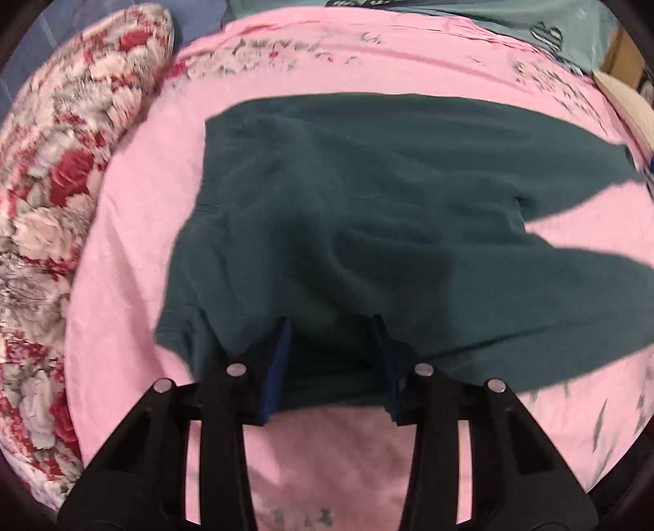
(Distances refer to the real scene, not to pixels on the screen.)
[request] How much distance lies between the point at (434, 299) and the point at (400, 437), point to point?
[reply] Straight line: 2.9 inches.
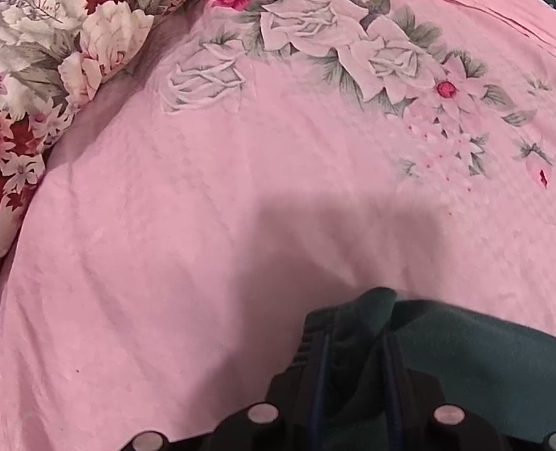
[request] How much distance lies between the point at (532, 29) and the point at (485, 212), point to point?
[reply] Straight line: 9.4 inches.
